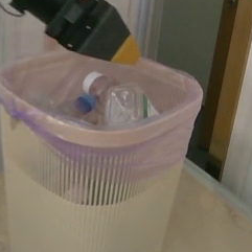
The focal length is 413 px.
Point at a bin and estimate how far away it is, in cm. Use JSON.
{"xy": [89, 227], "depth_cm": 49.8}
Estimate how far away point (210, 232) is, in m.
0.741
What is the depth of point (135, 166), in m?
0.479
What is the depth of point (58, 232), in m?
0.519
